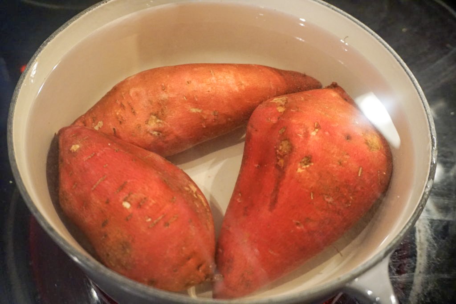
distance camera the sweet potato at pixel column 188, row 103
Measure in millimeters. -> Around 352 millimeters
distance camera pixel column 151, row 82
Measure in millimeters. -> Around 353 millimeters
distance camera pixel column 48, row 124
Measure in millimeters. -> Around 335 millimeters
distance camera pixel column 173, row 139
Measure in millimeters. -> Around 352 millimeters
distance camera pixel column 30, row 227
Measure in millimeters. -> Around 357 millimeters
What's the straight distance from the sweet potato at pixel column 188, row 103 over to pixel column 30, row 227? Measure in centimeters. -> Around 12.7 centimeters
